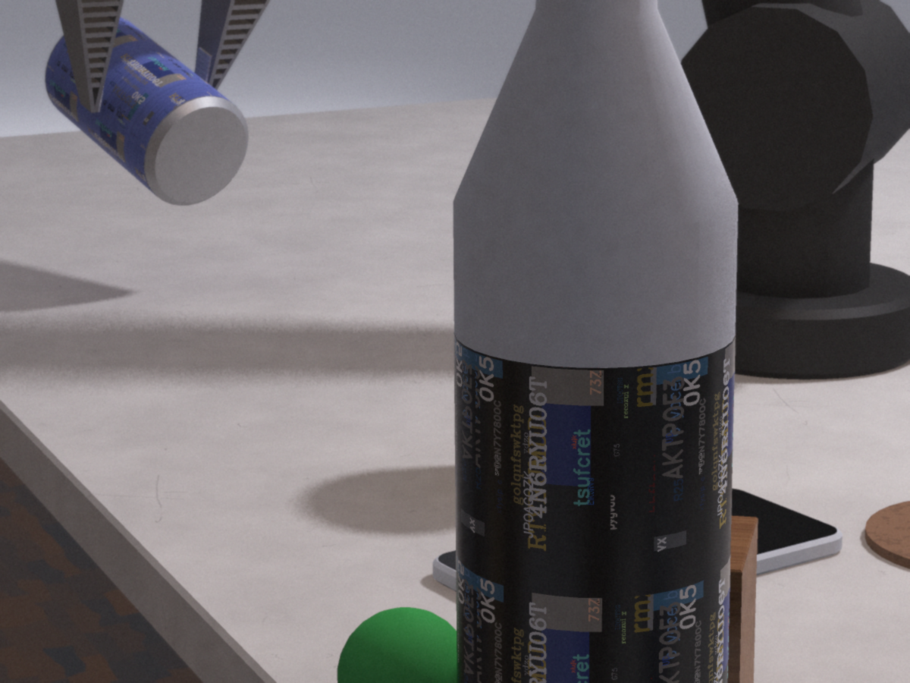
the can seen at column 155, row 118 range from camera: 125.9 centimetres
pixel column 498, row 428 range from camera: 61.2 centimetres
less depth (pixel column 0, row 225 vs pixel column 470, row 634): pixel column 470, row 634
the can seen at column 155, row 118 ↔ pixel column 0, row 225 distance: 28.7 centimetres
